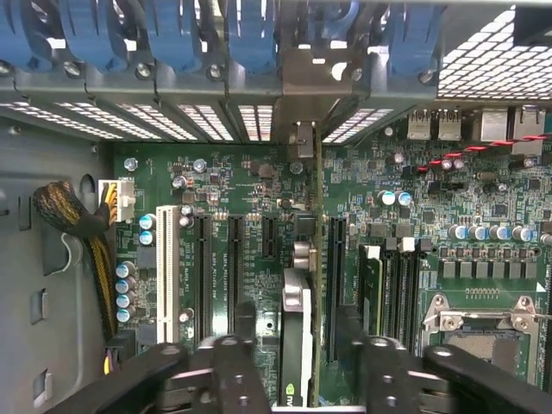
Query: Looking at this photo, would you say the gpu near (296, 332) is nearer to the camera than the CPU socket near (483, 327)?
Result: yes
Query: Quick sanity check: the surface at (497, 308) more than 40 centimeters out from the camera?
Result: no
